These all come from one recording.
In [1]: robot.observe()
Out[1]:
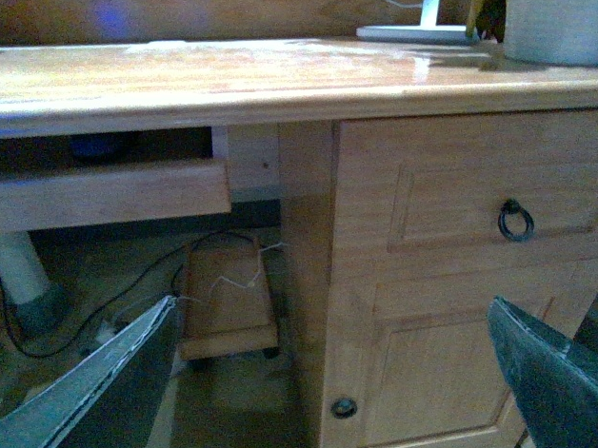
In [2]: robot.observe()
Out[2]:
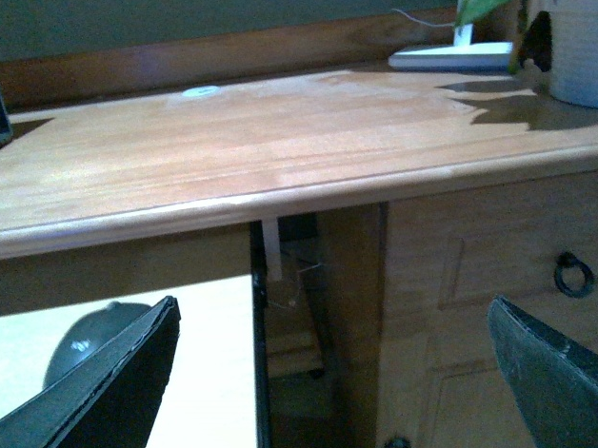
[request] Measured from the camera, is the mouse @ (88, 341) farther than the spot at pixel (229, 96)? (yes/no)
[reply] no
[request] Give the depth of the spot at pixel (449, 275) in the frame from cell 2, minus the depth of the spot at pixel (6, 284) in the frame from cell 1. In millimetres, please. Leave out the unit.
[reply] -517
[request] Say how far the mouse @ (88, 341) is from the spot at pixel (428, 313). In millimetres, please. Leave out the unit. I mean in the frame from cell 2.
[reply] 329
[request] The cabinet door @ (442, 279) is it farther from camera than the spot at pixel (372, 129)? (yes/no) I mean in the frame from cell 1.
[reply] yes
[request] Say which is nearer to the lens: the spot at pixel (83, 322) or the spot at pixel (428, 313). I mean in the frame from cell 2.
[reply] spot at pixel (83, 322)
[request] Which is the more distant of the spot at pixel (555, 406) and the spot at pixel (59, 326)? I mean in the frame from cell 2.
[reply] spot at pixel (59, 326)
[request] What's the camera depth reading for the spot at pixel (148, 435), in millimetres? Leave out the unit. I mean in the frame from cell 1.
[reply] 86
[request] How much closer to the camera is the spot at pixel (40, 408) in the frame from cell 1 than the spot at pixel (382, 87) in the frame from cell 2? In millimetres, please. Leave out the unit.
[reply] 480
